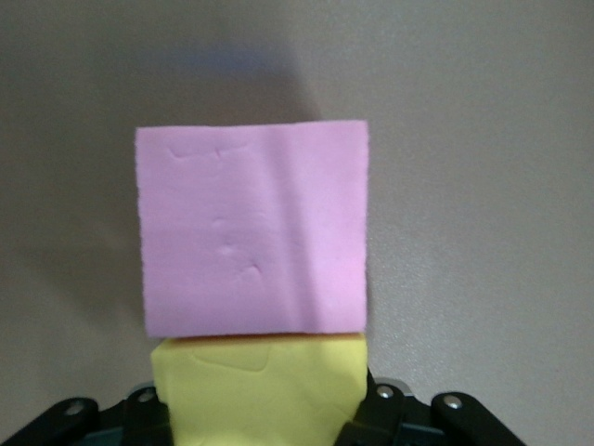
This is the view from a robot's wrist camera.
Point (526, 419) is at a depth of 16.8 cm.
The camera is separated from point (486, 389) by 16.6 cm.
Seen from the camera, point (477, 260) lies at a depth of 15.8 cm.
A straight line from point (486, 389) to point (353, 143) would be 14.2 cm long.
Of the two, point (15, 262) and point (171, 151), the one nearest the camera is point (171, 151).
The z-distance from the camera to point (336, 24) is 14.6 cm.
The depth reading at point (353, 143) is 9.5 cm.
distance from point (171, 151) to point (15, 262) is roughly 11.3 cm
